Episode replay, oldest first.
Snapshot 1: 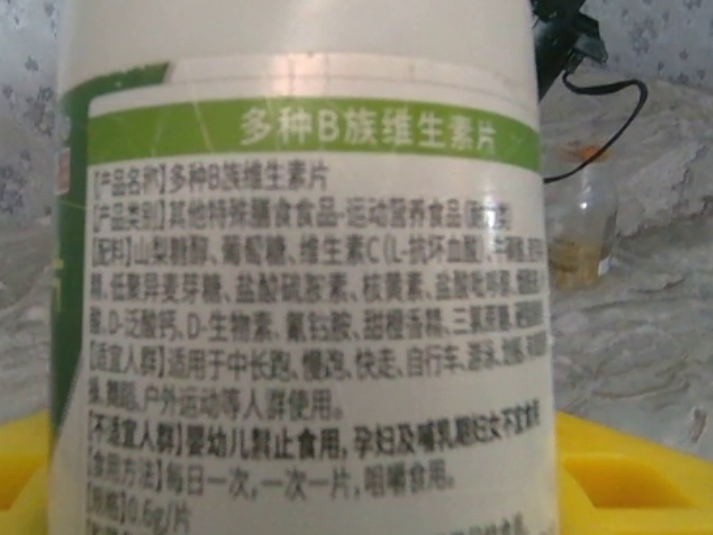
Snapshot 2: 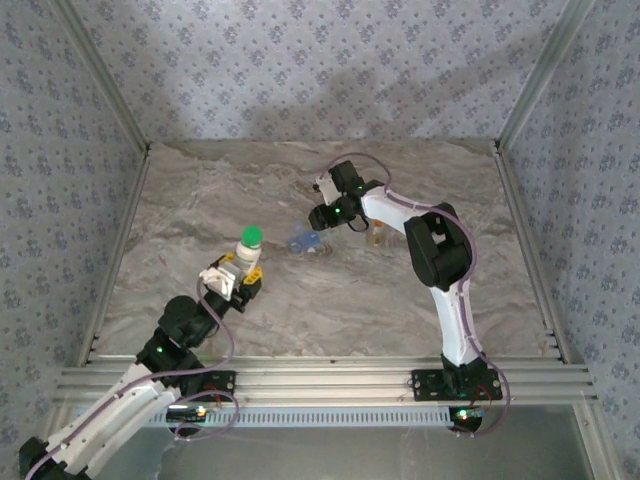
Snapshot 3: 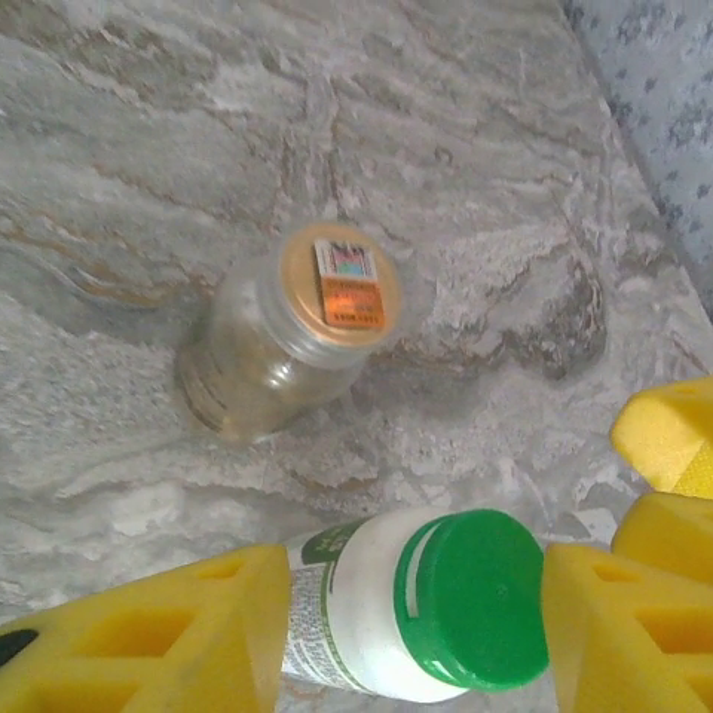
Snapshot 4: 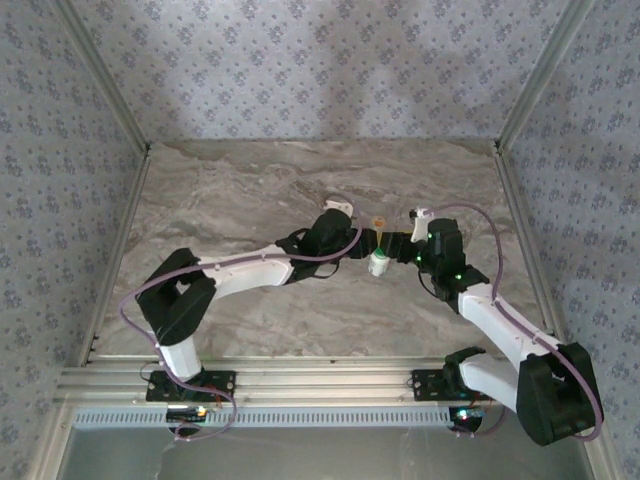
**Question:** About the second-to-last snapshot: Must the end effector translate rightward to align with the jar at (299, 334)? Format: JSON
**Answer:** {"answer": false}

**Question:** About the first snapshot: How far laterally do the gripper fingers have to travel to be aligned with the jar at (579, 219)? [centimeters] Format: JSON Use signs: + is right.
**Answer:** {"right_cm": 17.5}

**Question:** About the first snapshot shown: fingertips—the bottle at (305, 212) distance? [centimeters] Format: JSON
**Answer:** {"answer_cm": 6.0}

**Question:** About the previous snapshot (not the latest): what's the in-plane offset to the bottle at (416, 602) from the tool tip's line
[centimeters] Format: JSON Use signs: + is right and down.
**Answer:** {"right_cm": 0.0, "down_cm": 3.2}

